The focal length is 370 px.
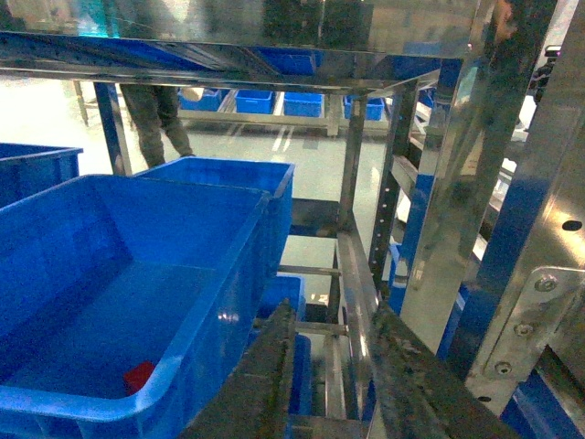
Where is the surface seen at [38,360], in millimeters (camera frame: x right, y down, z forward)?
(-329, 168, 462)

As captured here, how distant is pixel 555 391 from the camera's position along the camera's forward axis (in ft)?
1.01

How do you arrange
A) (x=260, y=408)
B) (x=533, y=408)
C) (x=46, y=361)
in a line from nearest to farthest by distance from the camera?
(x=260, y=408), (x=533, y=408), (x=46, y=361)

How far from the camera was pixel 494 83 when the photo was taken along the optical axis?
0.19 m

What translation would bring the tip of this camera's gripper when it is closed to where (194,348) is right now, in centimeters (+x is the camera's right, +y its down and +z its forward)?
(-9.0, 7.1, 18.3)

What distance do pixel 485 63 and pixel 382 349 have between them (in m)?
0.17

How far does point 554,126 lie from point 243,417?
0.27 metres

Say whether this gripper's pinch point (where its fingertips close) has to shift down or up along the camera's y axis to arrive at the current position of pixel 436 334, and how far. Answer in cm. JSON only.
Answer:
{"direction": "down", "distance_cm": 6.0}

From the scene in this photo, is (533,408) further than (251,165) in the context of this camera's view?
No

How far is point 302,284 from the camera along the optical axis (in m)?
1.13

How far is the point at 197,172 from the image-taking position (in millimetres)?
1055

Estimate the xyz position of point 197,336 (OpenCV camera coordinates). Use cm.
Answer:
(-8.0, 8.7, 29.2)

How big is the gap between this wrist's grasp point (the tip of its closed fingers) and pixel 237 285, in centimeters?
32.5

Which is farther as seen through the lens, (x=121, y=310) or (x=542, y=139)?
(x=121, y=310)

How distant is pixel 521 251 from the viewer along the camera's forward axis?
10.83 inches

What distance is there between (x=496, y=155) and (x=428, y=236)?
0.211ft

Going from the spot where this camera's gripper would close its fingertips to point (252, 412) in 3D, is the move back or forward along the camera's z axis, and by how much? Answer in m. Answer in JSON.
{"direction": "back", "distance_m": 0.037}

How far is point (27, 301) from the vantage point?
52.2 centimetres

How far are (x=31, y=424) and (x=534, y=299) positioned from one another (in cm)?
36.9

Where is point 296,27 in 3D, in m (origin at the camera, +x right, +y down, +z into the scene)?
(-0.001, -0.099, 0.180)

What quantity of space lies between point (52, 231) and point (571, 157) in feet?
2.10

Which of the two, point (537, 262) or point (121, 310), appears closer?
point (537, 262)

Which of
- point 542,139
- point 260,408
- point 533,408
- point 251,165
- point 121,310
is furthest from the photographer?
point 251,165

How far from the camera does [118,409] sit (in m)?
0.22

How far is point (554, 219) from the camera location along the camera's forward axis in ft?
0.85

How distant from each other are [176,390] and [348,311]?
379 mm

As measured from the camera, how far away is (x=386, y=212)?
1.02m
